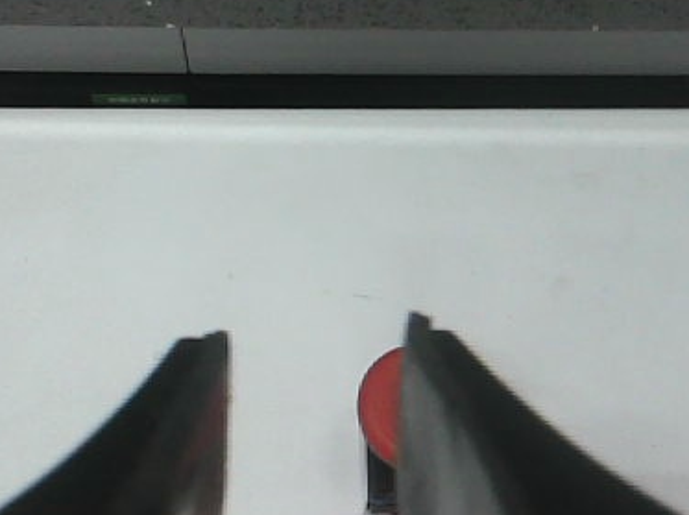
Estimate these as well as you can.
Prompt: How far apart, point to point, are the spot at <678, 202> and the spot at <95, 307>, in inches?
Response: They're about 9.8 inches apart.

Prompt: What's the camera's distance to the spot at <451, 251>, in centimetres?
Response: About 38.1 centimetres.

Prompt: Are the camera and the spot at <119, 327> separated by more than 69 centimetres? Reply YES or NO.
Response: NO.

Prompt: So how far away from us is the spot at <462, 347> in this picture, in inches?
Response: 4.6 inches or so.

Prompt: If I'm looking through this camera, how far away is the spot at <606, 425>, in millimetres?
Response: It's 348 millimetres away.

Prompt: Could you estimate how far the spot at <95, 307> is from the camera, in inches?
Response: I'd say 14.4 inches.

